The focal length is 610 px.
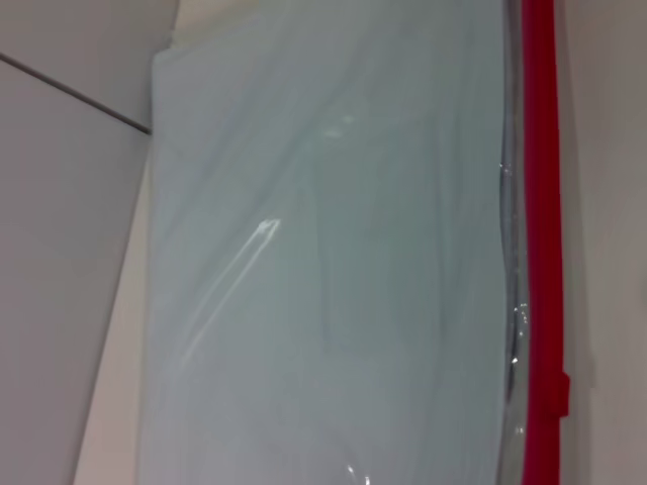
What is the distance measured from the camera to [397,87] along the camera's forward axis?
0.283 metres

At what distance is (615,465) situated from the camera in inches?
7.91

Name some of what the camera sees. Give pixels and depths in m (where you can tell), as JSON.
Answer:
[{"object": "zipper", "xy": [541, 203]}, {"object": "bag", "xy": [325, 273], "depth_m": 0.284}]

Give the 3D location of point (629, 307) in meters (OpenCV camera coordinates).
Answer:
(0.105, 0.021, 0.210)

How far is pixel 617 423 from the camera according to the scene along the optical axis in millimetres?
203

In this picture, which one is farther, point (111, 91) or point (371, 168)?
point (111, 91)

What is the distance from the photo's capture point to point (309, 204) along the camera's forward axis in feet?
0.977

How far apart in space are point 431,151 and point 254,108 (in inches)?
4.39

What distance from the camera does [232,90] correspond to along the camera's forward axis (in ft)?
1.139

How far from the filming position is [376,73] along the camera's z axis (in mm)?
292

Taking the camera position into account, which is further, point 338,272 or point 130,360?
point 130,360

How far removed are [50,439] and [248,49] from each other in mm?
237

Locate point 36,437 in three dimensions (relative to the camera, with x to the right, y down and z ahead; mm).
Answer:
(-145, 100, 322)

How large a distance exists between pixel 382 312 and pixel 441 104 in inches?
3.72

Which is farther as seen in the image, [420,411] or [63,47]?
[63,47]

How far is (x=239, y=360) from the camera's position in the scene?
0.987ft

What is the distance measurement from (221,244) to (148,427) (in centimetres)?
10.2

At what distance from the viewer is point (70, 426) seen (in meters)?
0.339
